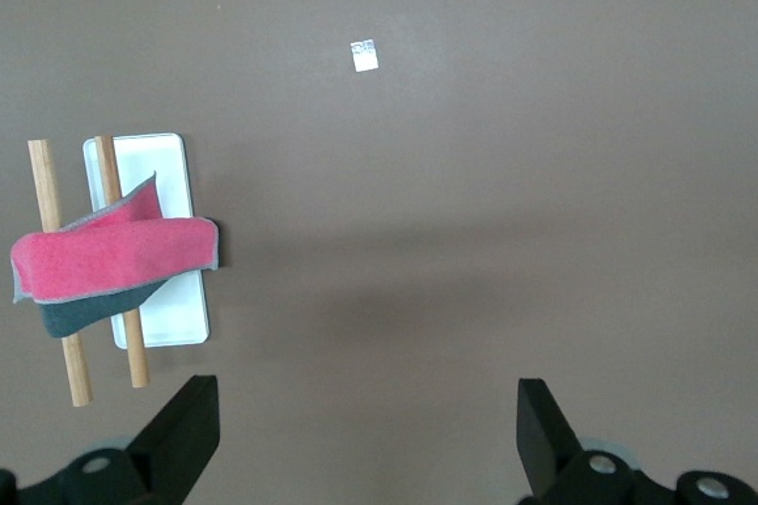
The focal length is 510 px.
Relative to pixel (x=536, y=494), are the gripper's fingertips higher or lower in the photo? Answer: In the photo, the gripper's fingertips appear higher than pixel (x=536, y=494).
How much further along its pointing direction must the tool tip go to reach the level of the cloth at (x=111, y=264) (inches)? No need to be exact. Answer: Approx. 11 in.
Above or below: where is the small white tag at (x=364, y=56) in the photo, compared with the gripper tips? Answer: In the photo, the small white tag at (x=364, y=56) is above the gripper tips.
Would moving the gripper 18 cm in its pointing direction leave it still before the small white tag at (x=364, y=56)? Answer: yes
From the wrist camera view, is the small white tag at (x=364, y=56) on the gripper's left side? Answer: yes
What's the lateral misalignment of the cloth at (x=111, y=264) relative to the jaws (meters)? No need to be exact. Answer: About 0.25 m left, I think.
